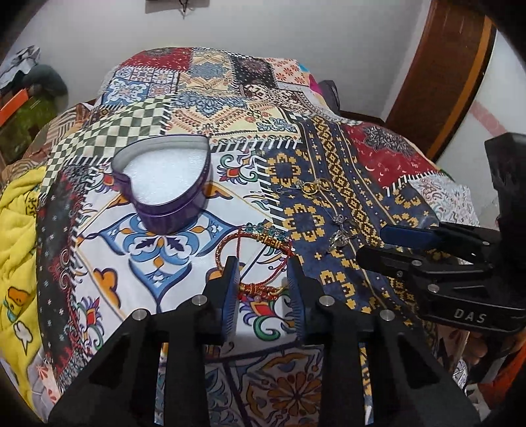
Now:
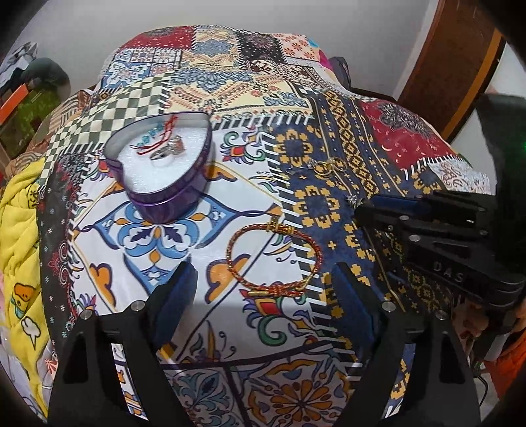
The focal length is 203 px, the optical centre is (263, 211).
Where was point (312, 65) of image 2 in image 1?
[302, 89]
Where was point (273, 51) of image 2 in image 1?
[265, 76]
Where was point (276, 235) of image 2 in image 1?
[268, 247]
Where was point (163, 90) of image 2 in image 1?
[164, 112]
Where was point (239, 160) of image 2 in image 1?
[234, 180]
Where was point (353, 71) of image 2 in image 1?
[342, 93]
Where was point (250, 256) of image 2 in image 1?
[245, 265]
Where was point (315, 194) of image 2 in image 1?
[302, 211]
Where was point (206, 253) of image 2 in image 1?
[205, 261]
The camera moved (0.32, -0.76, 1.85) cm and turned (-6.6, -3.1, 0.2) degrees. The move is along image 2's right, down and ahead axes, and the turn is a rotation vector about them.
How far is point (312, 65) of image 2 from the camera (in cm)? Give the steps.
Match in image 1: (302, 89)
Lens distortion: too large to triangulate
Depth ~ 51.5 cm
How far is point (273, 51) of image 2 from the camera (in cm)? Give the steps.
Match in image 1: (265, 76)
Lens distortion: too large to triangulate
Depth ~ 49.0 cm
